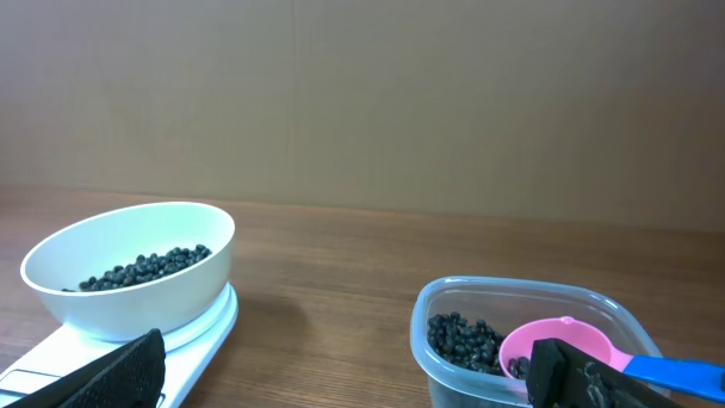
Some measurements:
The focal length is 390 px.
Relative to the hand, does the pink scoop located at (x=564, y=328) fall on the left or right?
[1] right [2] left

1

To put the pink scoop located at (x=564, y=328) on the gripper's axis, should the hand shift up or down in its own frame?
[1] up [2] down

2

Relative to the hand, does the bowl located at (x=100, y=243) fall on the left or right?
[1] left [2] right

1

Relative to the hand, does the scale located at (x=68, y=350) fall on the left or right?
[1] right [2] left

2

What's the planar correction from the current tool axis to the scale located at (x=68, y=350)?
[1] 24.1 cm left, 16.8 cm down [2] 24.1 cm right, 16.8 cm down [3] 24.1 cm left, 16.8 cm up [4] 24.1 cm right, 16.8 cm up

1

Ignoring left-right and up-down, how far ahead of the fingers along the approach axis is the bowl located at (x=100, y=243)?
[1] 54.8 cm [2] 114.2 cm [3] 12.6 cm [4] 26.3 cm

4

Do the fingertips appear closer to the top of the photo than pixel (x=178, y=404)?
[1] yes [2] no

1

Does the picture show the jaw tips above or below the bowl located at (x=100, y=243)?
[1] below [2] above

1

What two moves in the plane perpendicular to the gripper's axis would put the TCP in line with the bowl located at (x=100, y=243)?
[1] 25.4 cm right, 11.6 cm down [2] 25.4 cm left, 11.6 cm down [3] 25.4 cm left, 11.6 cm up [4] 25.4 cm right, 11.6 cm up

2

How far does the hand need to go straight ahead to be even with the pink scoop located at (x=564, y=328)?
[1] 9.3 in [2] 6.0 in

2

